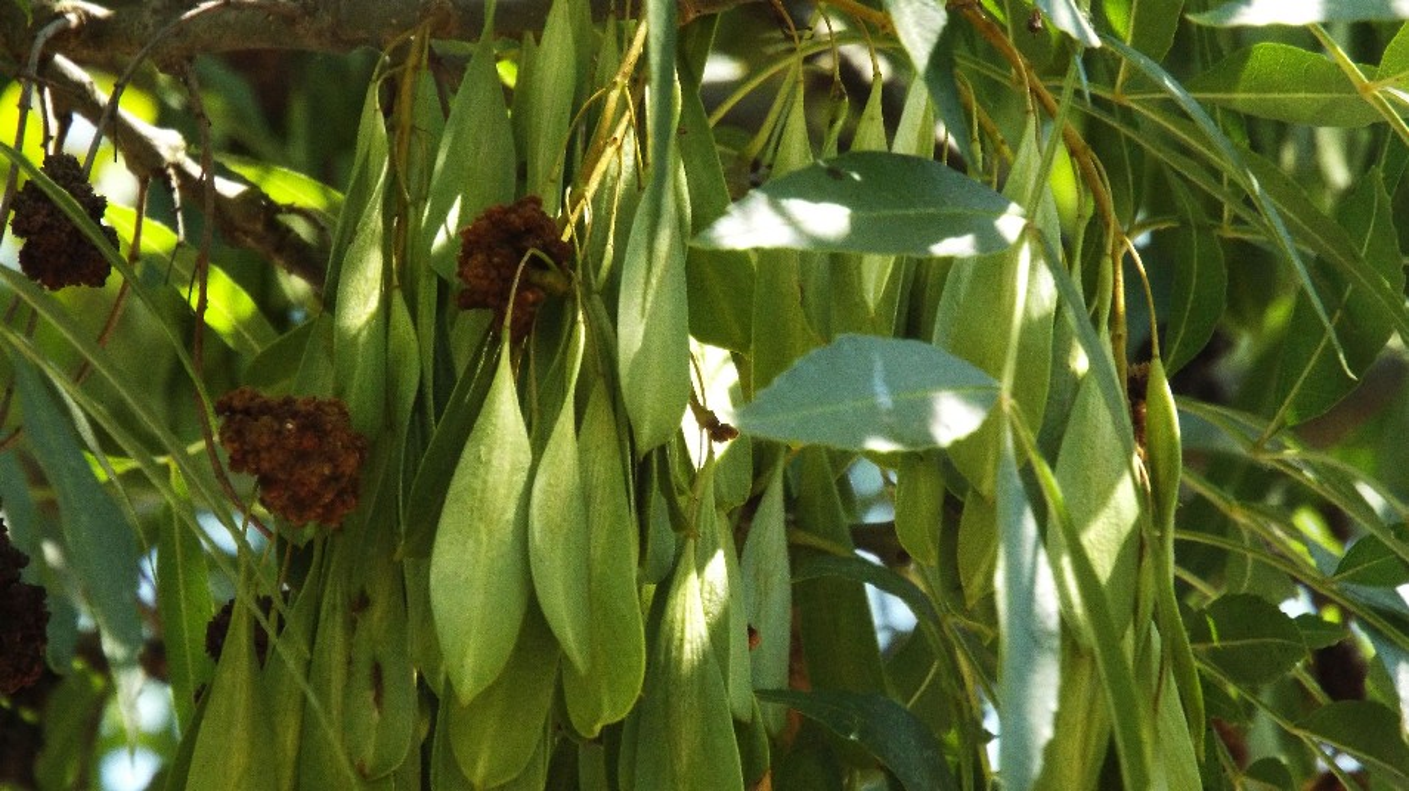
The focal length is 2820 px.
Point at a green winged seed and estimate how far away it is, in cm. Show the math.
Pixel: (561, 529)
Endpoints: (576, 667), (579, 325)
Size in the image = √((579 − 576)² + (667 − 325)²) = 342 px
Actual size ≈ 3.6 cm
Depth = focal length × actual size ÷ size in the image = 2820 × 3.6 ÷ 342 = 29.7 cm
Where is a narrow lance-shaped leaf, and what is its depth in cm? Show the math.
Pixel: (87, 532)
Endpoints: (16, 354), (135, 732)
Size in the image = √((135 − 16)² + (732 − 354)²) = 396 px
Actual size ≈ 5.0 cm
Depth = focal length × actual size ÷ size in the image = 2820 × 5.0 ÷ 396 = 35.6 cm
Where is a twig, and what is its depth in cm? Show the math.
Pixel: (204, 294)
Endpoints: (186, 64), (266, 537)
Size in the image = √((266 − 186)² + (537 − 64)²) = 480 px
Actual size ≈ 6.6 cm
Depth = focal length × actual size ÷ size in the image = 2820 × 6.6 ÷ 480 = 38.8 cm
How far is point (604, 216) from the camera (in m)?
0.322
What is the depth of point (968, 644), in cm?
36.4
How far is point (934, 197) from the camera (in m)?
0.301
